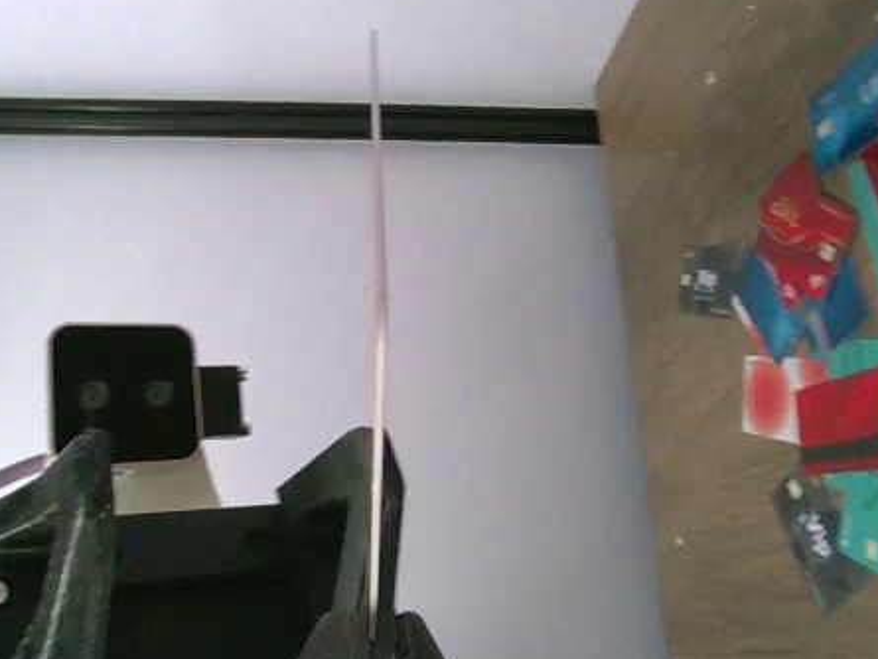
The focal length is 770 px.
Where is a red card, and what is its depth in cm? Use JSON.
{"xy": [847, 413], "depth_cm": 43.2}
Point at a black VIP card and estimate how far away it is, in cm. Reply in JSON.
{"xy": [807, 513], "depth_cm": 47.0}
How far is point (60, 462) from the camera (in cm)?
13.7
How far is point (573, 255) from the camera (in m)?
0.849
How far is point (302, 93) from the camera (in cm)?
84.8
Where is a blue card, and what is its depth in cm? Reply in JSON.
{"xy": [873, 93], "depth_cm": 41.4}
